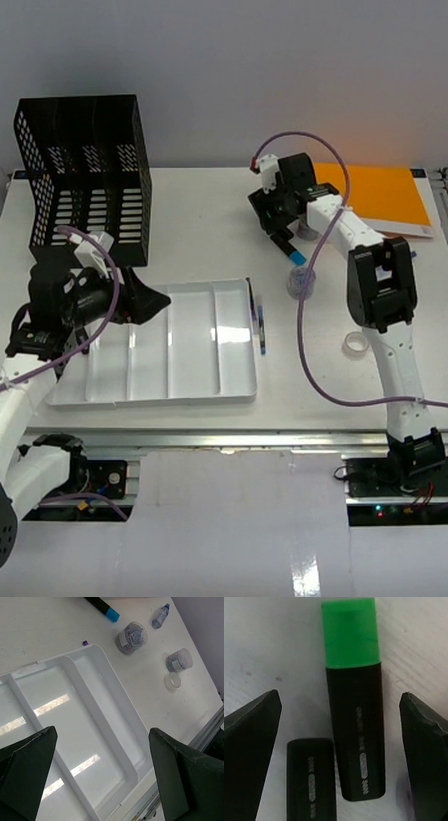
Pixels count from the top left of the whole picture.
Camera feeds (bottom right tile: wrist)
the green-capped marker located at x=352, y=709 width, estimated (inches) = 1.0
the green-capped marker located at x=352, y=709 actual length (inches) = 4.0
camera depth of the green-capped marker located at x=352, y=709 (inches) = 6.0
